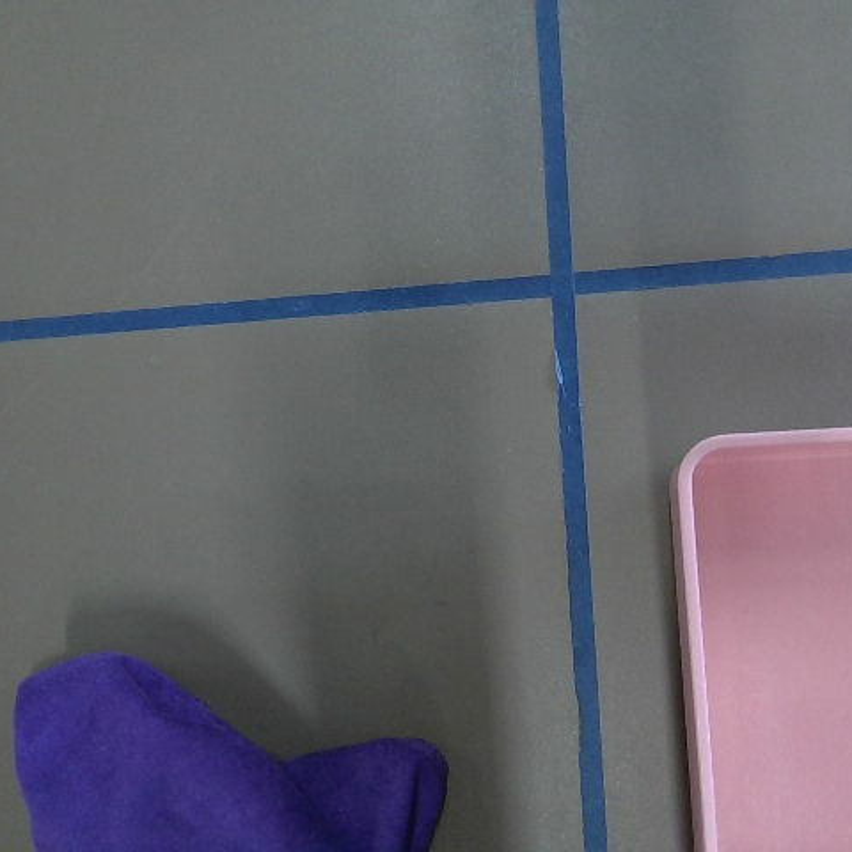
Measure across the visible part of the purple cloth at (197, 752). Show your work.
Physical size ≈ 17.1 cm
Opposite edges: (16, 752), (437, 752)
Size in the image = 437 - 16 = 421 px
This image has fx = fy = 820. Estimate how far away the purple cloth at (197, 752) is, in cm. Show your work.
Depth = focal length · physical size / size in the image = 820 · 17.1 / 421 = 33.3 cm
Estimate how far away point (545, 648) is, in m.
0.366
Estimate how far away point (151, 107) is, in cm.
39.3
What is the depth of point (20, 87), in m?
0.402
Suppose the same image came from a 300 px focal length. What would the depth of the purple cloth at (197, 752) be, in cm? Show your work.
Depth = focal length · physical size / size in the image = 300 · 17.1 / 421 = 12.2 cm
